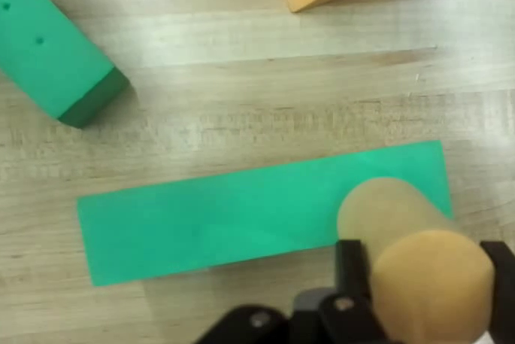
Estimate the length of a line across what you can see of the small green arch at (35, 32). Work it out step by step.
Physical size ≈ 3.7 cm
Edges: (0, 68), (59, 9)
Size in pixels = sqrt((59 - 0)^2 + (68 - 9)^2) = 83 px
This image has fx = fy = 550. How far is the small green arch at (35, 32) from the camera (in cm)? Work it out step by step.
Distance from the camera = focal length * physical size / size in pixels = 550 * 3.7 / 83 = 24.5 cm
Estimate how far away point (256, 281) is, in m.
0.301
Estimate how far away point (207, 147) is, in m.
0.296
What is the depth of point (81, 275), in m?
0.290
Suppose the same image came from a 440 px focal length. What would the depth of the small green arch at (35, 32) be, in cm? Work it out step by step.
Distance from the camera = focal length * physical size / size in pixels = 440 * 3.7 / 83 = 19.6 cm
